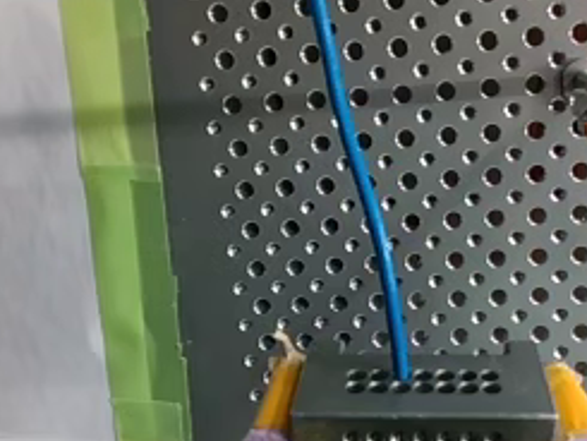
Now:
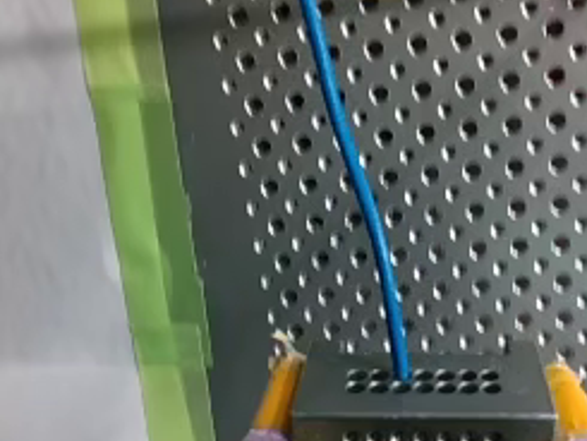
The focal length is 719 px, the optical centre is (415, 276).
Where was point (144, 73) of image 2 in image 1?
[137, 154]
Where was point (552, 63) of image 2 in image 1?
[533, 163]
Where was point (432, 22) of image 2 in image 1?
[419, 118]
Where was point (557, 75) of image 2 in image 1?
[537, 175]
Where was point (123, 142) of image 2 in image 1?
[113, 221]
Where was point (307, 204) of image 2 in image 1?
[293, 286]
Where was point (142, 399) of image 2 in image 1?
out of view
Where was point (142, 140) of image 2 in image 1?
[132, 219]
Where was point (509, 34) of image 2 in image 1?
[492, 133]
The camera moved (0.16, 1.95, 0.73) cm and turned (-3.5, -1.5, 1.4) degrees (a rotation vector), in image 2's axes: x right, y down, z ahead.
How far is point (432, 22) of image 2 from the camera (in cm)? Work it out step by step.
Match in image 1: (419, 118)
Lens distortion: small
Corrected for the turn = (419, 118) rotated by (3.5, 1.5, -1.4) degrees = (434, 71)
Shift in y = 71 − 22 = 49 px
Pixels from centre = 71 − 276 = -205 px
Depth = (focal length × move down − pixels from centre × move ahead) / shift = (719 × 1.95 − (-205) × 0.73) / 49 = (1402.05 − (-149.65)) / 49 = 1551.7 / 49 = 31.7 cm
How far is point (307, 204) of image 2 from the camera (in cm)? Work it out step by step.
Match in image 1: (293, 286)
Lens distortion: small
Corrected for the turn = (293, 286) rotated by (3.5, 1.5, -1.4) degrees = (312, 245)
Shift in y = 245 − 204 = 41 px
Pixels from centre = 245 − 276 = -31 px
Depth = (focal length × move down − pixels from centre × move ahead) / shift = (719 × 1.95 − (-31) × 0.73) / 41 = (1402.05 − (-22.63)) / 41 = 1424.68 / 41 = 34.7 cm
